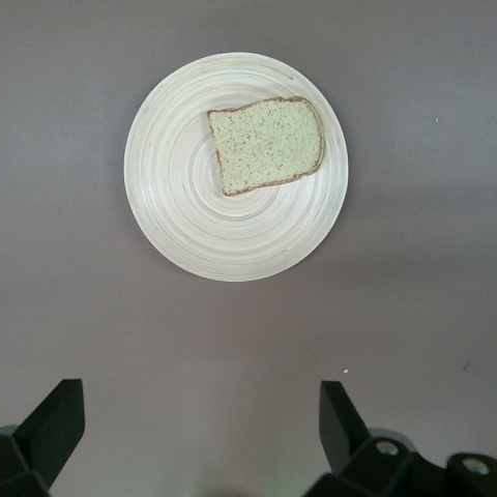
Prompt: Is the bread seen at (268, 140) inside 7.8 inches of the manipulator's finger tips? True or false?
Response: False

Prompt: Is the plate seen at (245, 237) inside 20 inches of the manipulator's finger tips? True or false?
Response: True

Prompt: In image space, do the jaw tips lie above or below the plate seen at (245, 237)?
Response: Below

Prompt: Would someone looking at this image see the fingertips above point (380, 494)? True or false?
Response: True

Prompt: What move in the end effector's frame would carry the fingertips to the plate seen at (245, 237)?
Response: 1.4 inches to the right, 1.9 inches up and 16.6 inches forward

